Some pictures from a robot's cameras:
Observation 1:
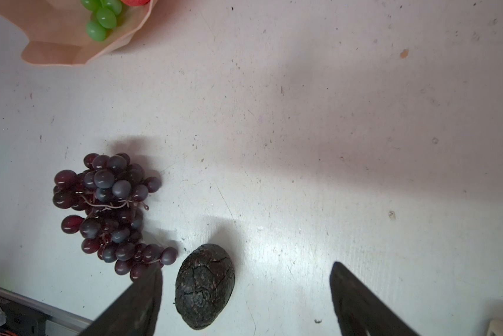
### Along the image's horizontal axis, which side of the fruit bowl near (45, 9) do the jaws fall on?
Right.

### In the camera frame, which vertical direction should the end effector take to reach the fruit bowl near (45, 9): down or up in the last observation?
Up.

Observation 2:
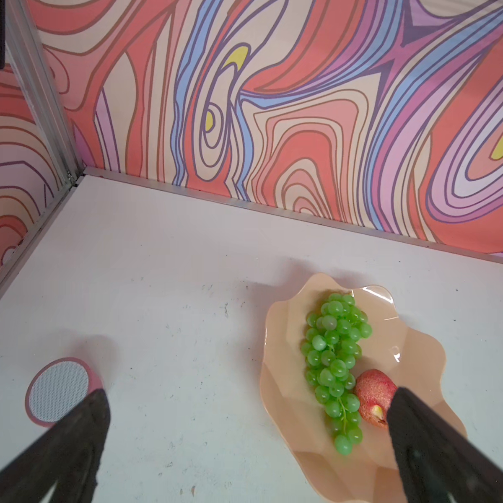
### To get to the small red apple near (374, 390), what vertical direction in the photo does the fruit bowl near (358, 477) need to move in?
Up.

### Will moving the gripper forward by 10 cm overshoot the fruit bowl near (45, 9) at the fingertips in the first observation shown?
No.

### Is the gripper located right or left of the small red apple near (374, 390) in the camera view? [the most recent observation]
Left.

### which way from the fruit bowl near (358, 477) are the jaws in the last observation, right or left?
Left.

